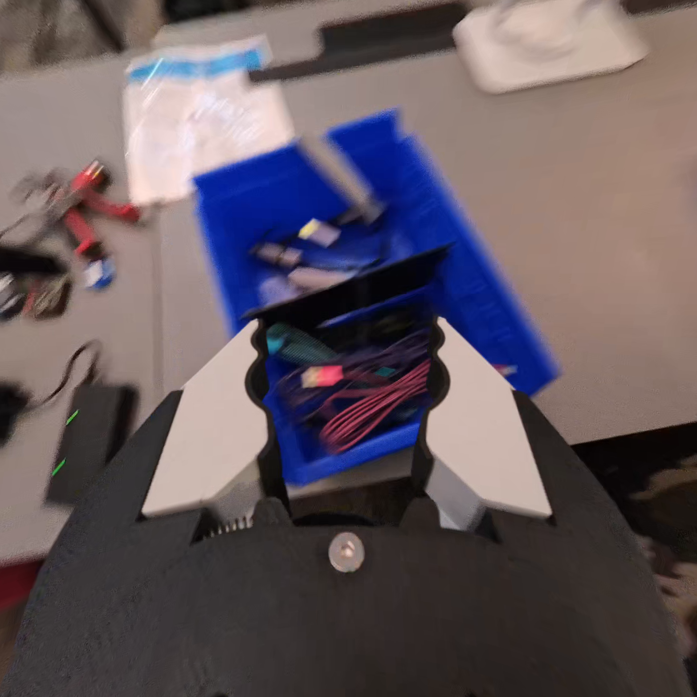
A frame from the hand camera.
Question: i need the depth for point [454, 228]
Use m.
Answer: 0.25 m.

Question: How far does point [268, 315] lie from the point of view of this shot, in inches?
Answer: 10 in.

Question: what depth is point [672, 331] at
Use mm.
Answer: 308 mm.

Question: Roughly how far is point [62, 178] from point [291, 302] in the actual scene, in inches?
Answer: 16 in.

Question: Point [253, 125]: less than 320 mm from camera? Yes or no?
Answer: No.

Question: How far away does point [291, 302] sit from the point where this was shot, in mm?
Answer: 252 mm.

